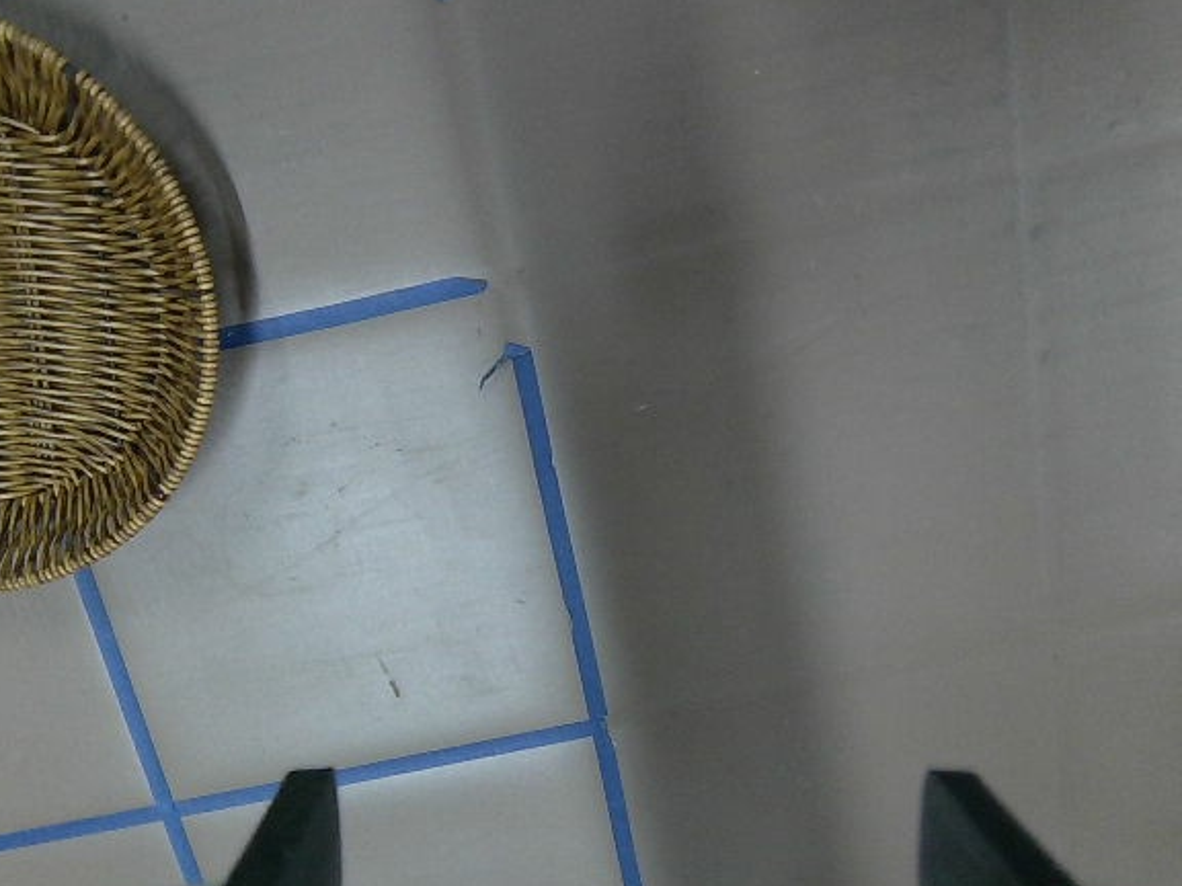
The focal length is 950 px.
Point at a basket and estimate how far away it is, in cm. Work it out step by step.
Location: (44, 284)
Edges: (43, 44), (43, 581)
Size in the image = 581 − 44 = 537 px
Physical size ≈ 22.5 cm
Depth = focal length × physical size / size in the image = 950 × 22.5 / 537 = 39.8 cm
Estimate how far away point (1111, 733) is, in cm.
49.9
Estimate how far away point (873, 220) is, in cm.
42.8
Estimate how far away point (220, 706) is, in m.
0.484
